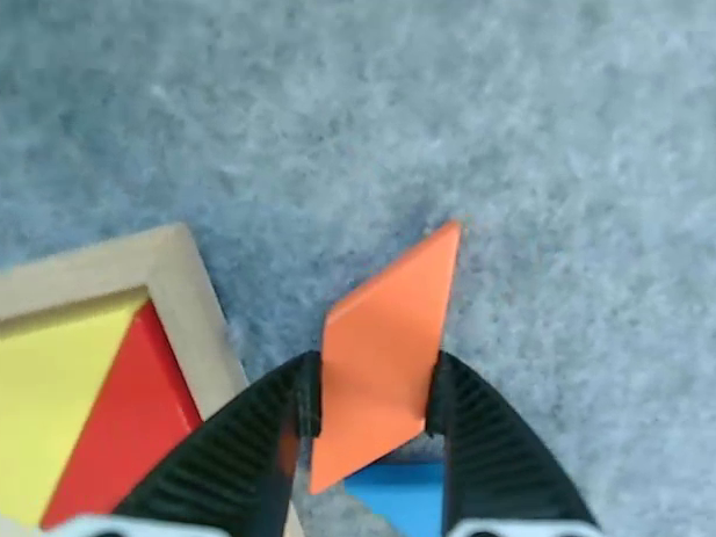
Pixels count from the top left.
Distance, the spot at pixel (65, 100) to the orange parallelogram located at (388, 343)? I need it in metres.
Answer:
0.083
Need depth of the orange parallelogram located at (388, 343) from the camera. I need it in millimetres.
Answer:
112
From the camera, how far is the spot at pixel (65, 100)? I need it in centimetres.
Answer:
10.7
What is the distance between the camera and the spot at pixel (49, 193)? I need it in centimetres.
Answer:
11.4
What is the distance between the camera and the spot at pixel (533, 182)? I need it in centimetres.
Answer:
10.6
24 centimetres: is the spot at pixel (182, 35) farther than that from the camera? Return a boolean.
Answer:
false
